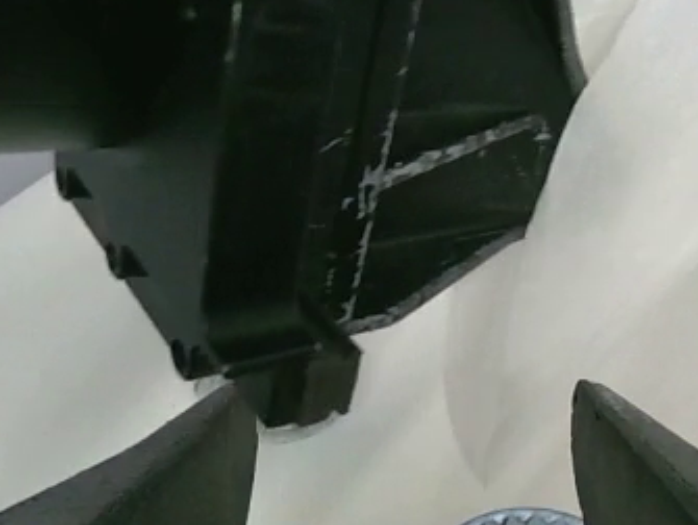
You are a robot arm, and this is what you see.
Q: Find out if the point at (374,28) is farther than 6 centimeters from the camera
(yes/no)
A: Yes
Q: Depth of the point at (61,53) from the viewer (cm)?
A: Close to 7.1 centimeters.
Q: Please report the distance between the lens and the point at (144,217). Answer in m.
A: 0.087 meters or so.
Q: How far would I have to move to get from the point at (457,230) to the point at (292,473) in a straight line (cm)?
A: It comes to 41.2 centimeters.
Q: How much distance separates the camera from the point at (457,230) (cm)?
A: Roughly 13.1 centimeters from the viewpoint.
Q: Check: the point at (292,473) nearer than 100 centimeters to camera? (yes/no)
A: Yes
